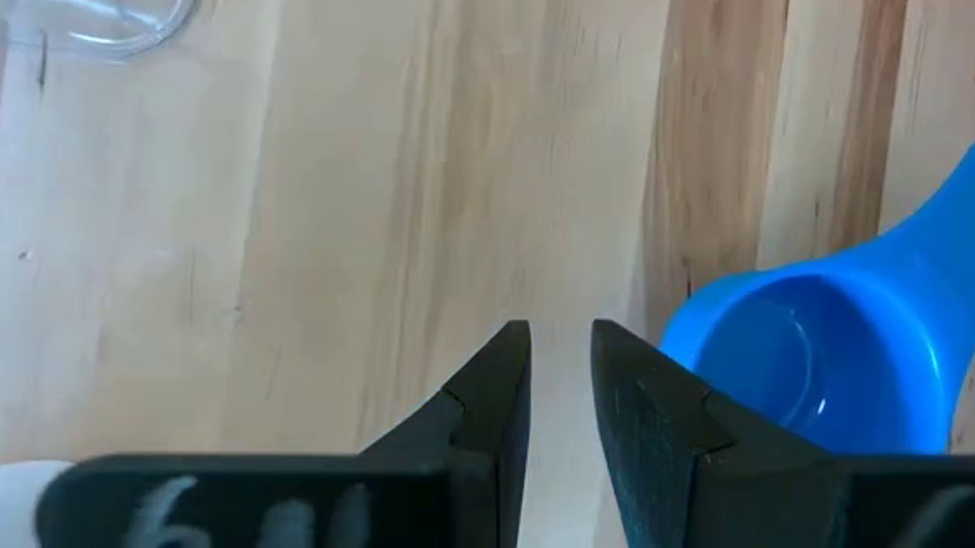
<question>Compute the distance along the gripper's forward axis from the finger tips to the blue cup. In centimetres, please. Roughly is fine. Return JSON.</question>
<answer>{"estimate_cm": 7}</answer>
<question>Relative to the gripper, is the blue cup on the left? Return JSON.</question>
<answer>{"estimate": false}</answer>
